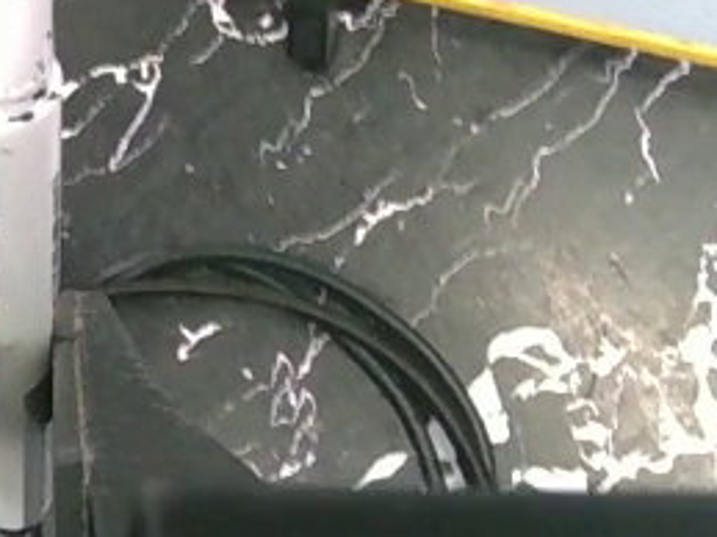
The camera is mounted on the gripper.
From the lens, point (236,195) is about 38 cm away.
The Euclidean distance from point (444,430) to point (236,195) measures 9 cm.
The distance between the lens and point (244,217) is 38 cm.
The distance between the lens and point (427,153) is 38 cm.
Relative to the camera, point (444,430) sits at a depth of 37 cm.
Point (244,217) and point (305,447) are 7 cm apart.
